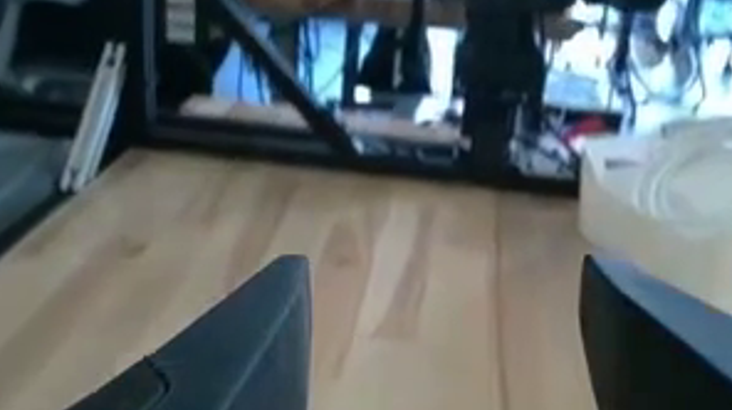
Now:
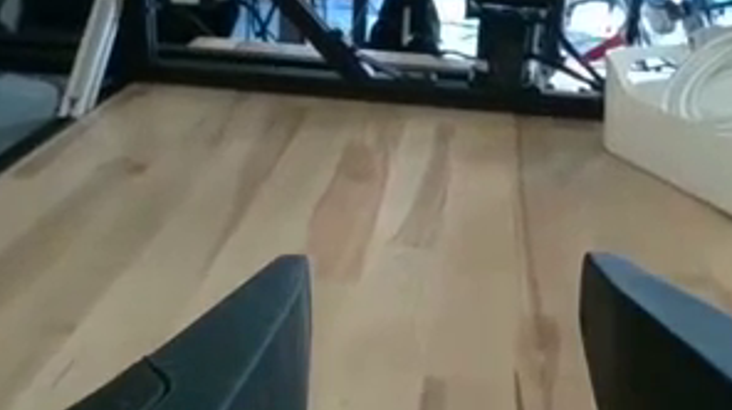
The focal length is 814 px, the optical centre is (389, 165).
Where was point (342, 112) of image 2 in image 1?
[330, 187]
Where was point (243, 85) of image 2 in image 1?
[236, 153]
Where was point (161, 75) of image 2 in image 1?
[158, 142]
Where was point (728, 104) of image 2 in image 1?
[694, 200]
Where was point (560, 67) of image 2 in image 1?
[539, 146]
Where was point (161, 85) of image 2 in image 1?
[158, 151]
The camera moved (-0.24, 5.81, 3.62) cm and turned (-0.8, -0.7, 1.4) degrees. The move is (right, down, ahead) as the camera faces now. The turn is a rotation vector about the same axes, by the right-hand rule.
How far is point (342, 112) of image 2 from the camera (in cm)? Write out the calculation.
Same point in image 1: (330, 187)
Lens distortion: small
Without the rotation = (330, 187) rotated by (0.8, 0.7, -1.4) degrees = (340, 177)
Disparity in y = 177 - 112 = 65 px
Pixels from centre = 177 - 165 = 12 px
Depth = (focal length * move down - pixels from centre * move ahead) / disparity = (814 * 5.81 - 12 * 3.62) / 65 = (4729.34 - 43.44) / 65 = 4685.9 / 65 = 72.1 cm
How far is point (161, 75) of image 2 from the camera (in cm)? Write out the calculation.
Same point in image 1: (158, 142)
Lens distortion: small
Without the rotation = (158, 142) rotated by (0.8, 0.7, -1.4) degrees = (168, 136)
Disparity in y = 136 - 75 = 61 px
Pixels from centre = 136 - 165 = -29 px
Depth = (focal length * move down - pixels from centre * move ahead) / disparity = (814 * 5.81 - (-29) * 3.62) / 61 = (4729.34 - (-104.98)) / 61 = 4834.32 / 61 = 79.3 cm
